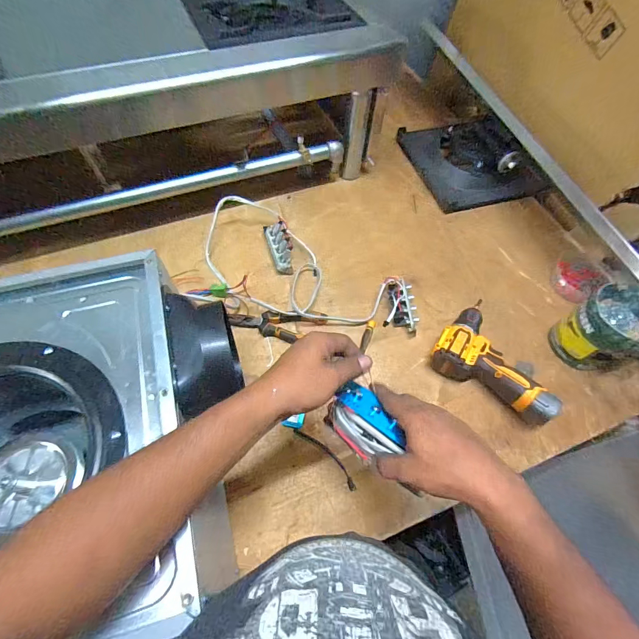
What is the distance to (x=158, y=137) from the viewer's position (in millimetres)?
766

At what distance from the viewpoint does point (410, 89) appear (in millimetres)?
1062

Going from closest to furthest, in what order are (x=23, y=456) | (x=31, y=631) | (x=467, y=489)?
(x=31, y=631) → (x=467, y=489) → (x=23, y=456)

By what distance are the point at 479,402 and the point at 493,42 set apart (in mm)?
916

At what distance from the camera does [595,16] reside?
671 mm

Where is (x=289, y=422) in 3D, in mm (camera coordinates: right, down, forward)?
(-49, 168, 573)

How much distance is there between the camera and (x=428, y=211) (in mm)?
841

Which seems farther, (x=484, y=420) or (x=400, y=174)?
(x=400, y=174)

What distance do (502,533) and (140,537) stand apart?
0.29 metres

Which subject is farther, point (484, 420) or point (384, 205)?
point (384, 205)

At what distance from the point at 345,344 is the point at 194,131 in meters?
0.71

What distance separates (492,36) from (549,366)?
0.84 metres

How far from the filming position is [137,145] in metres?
0.74

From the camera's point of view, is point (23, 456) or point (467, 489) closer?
point (467, 489)

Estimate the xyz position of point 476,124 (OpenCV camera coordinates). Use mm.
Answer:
(388, -483, 873)

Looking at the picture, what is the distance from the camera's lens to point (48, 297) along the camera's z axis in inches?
17.70

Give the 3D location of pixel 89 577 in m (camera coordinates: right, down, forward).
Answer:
(-0.157, 0.177, 0.241)

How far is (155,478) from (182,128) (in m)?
0.78

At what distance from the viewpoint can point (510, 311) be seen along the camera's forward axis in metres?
0.70

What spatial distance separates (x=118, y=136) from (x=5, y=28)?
20.5 cm

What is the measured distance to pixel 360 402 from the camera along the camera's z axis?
1.302 ft

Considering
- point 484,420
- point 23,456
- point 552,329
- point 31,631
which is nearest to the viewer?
point 31,631

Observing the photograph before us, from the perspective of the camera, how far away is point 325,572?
28.6 centimetres
